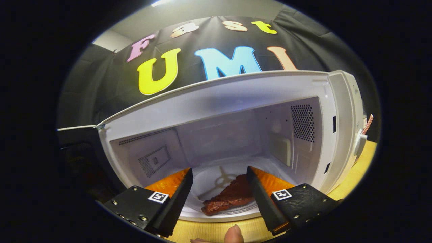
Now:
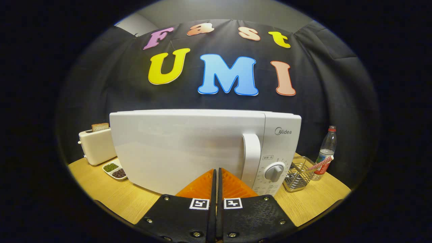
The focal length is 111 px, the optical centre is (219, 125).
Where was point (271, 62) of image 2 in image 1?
[267, 48]
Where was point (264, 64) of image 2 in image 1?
[262, 51]
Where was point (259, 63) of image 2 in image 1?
[257, 50]
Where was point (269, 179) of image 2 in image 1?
[355, 152]
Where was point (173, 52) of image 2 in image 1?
[162, 56]
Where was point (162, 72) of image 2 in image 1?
[154, 79]
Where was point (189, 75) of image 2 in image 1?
[186, 76]
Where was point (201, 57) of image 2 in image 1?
[196, 53]
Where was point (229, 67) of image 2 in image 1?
[230, 58]
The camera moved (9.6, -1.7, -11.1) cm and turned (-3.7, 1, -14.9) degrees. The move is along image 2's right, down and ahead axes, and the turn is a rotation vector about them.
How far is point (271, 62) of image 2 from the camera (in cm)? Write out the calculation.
In image 1: (267, 48)
Lens distortion: too large to triangulate
Depth: about 56.9 cm
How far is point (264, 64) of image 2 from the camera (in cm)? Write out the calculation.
In image 1: (262, 51)
Lens distortion: too large to triangulate
Depth: about 57.2 cm
